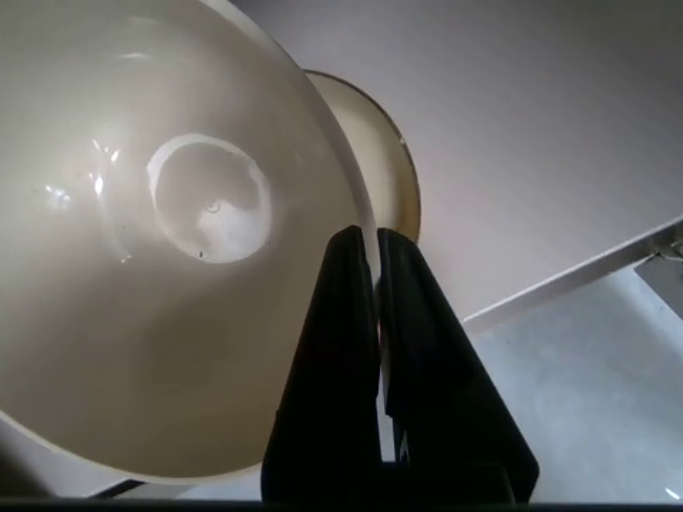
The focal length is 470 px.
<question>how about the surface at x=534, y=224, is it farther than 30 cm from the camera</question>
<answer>No</answer>
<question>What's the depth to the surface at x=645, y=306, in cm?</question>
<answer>52.8 cm</answer>
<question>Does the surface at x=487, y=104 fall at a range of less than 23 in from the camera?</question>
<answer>Yes</answer>
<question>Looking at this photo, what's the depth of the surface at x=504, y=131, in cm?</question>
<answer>25.2 cm</answer>
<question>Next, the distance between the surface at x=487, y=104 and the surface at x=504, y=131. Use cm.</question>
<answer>1.8 cm</answer>
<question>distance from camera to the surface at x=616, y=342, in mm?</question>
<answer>534 mm</answer>
